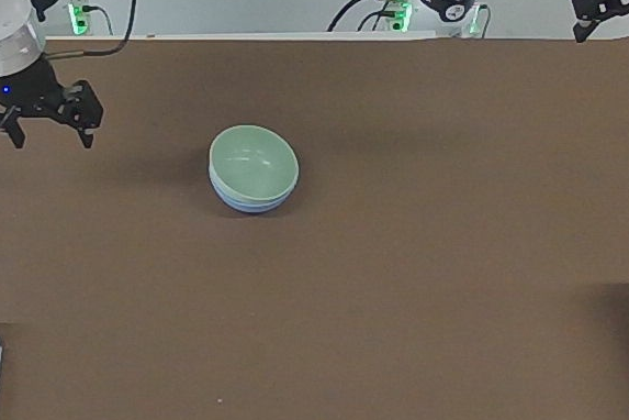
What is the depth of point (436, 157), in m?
1.101
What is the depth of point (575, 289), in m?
0.965
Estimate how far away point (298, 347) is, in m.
0.907
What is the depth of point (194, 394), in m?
0.868
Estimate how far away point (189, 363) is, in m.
0.892
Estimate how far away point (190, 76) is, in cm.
119.5
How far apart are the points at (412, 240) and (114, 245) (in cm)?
44.3
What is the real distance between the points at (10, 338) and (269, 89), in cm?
58.0
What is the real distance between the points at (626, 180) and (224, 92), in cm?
66.8
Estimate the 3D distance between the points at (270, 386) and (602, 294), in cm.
49.6
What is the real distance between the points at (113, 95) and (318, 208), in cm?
40.9
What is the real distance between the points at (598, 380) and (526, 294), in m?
0.139
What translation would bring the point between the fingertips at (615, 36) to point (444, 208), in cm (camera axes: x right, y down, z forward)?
-10.9, 21.0, 28.3
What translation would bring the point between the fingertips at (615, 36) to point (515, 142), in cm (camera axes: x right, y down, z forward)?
3.1, 10.5, 35.4
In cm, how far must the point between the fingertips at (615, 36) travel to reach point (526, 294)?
38.0
